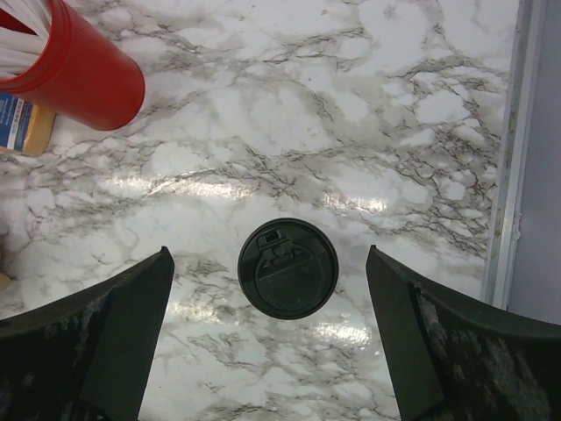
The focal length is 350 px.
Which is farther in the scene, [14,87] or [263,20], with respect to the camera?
[263,20]

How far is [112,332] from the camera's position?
0.096 meters

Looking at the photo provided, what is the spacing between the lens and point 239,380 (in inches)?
16.47

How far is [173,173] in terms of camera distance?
0.437 metres

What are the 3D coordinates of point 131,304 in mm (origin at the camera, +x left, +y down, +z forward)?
(48, 29, 108)

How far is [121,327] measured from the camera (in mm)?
101

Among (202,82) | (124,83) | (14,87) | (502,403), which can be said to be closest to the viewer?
(502,403)

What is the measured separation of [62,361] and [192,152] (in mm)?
382

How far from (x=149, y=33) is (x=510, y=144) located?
0.467 meters

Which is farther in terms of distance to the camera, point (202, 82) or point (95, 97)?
point (202, 82)

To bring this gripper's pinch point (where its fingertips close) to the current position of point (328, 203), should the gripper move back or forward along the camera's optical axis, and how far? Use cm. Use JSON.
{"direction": "forward", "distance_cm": 26.3}

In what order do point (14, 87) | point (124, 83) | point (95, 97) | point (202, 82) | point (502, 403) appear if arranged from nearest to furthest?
point (502, 403)
point (14, 87)
point (95, 97)
point (124, 83)
point (202, 82)

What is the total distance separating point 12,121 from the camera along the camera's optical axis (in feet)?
1.412

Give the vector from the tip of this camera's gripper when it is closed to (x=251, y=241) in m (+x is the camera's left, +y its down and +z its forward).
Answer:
(0.022, 0.006, 0.152)

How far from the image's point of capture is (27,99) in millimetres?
334

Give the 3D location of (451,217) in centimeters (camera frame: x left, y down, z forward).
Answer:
(-19.4, 0.5, 39.4)

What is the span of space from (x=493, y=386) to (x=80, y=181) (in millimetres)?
503

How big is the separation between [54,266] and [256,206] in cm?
28.4

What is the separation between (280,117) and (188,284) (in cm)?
23.6

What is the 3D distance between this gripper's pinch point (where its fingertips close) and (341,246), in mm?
271

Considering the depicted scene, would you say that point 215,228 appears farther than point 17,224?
No

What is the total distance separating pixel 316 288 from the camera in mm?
295

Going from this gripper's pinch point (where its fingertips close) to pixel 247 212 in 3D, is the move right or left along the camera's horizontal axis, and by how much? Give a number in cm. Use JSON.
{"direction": "left", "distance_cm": 3.7}

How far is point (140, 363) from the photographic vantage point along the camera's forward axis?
11.5 cm

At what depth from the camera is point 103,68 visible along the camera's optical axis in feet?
1.200

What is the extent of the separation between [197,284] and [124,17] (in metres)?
0.366

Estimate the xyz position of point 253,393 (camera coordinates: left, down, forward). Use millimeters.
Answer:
(35, 220, 416)
